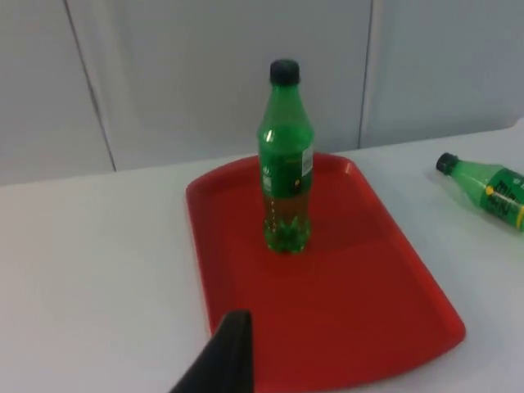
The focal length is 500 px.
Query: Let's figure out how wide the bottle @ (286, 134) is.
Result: 5.7 cm.
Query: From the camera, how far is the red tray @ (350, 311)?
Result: 54.8 cm.
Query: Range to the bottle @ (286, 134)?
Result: 51.3 cm.
